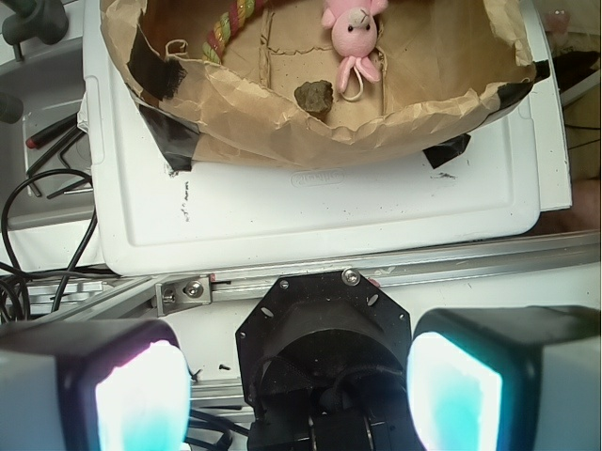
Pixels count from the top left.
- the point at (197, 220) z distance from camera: 28.5 cm
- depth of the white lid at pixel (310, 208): 28.2 cm
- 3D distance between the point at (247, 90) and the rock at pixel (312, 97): 12.7 cm
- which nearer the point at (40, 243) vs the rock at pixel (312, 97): the rock at pixel (312, 97)
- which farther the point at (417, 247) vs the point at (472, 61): the point at (417, 247)
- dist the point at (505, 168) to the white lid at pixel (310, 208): 18.4 cm
